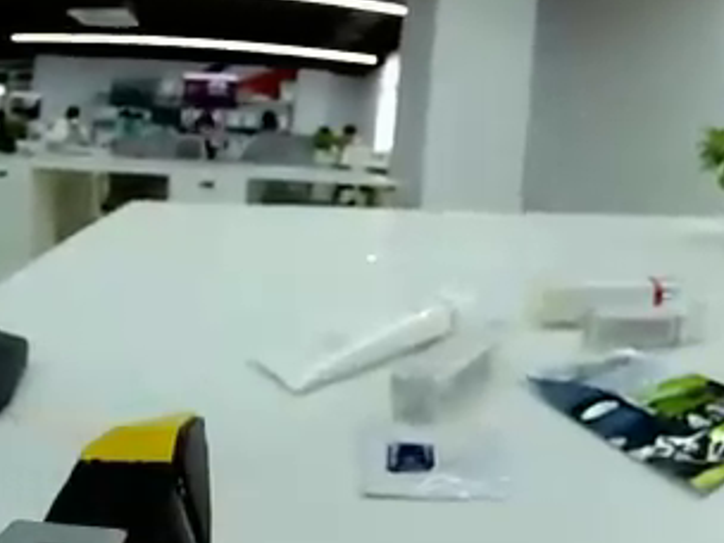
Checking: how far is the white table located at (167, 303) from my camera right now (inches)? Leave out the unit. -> 17.5
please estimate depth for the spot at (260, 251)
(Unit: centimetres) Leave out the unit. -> 69.0
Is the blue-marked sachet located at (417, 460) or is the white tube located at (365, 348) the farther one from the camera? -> white tube
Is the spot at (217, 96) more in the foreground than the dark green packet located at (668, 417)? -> No.
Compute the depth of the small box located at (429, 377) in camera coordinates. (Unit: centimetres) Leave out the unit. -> 27.5
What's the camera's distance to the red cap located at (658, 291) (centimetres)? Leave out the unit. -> 42.1
